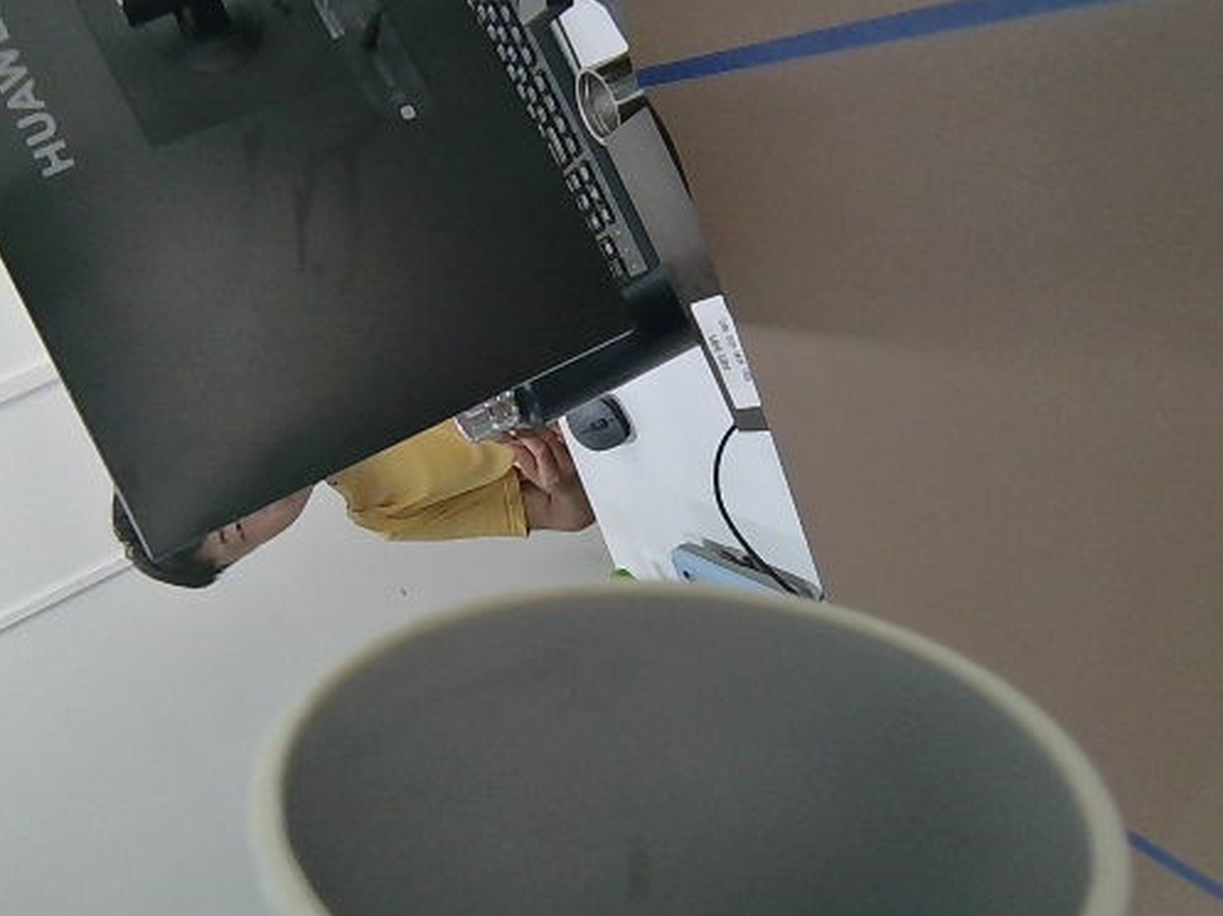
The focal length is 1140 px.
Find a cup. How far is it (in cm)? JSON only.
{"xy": [609, 801], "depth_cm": 15.0}
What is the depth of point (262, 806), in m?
0.11
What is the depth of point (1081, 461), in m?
0.46
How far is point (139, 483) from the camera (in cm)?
60.6
